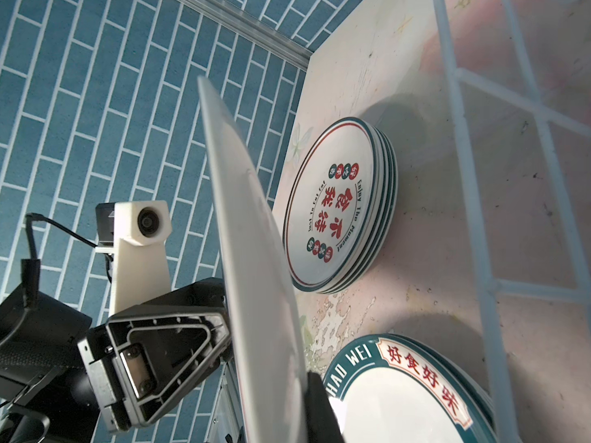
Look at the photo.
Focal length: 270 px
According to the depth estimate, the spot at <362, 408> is 22.0 cm from the camera.
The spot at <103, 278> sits 56.7 cm from the camera.
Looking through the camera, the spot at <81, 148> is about 54.3 cm away.
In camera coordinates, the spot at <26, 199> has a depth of 51.2 cm.
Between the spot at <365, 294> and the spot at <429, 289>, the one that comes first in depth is the spot at <429, 289>.
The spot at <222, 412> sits 60.6 cm from the camera.
